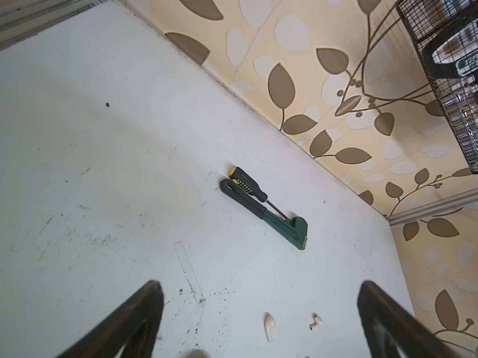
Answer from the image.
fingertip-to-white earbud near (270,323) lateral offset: Right 1.5 cm
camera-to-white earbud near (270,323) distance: 31.4 cm
